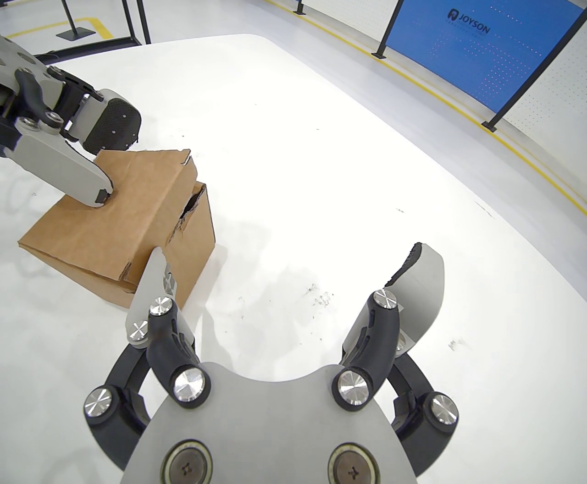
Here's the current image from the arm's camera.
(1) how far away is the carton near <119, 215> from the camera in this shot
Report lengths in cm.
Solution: about 12 centimeters
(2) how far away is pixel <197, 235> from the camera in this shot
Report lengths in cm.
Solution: about 18 centimeters
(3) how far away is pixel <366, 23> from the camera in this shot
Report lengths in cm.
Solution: about 218 centimeters
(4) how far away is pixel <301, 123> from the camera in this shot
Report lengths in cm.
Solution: about 35 centimeters
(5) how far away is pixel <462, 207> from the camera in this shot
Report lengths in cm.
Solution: about 30 centimeters
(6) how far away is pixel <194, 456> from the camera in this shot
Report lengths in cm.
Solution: about 5 centimeters
